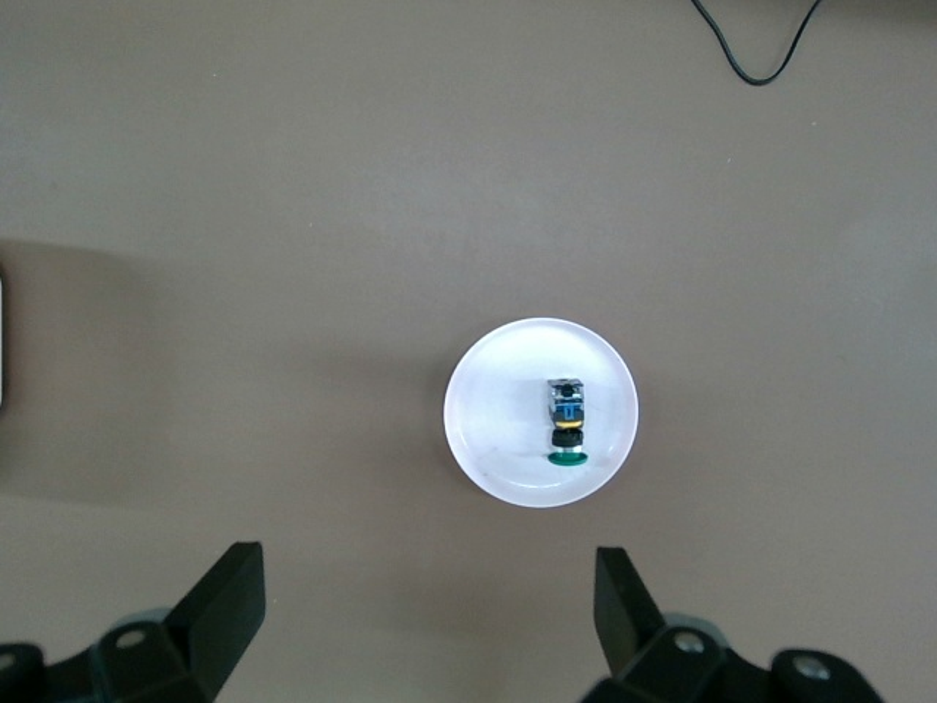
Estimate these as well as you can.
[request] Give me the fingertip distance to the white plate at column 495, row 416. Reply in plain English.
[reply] The distance separating the white plate from the fingertips is 39.2 cm.
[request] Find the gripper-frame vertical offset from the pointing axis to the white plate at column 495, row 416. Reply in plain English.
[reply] For the arm to point straight at the white plate at column 495, row 416, its up/down shift in the tool frame is 4.7 cm down.
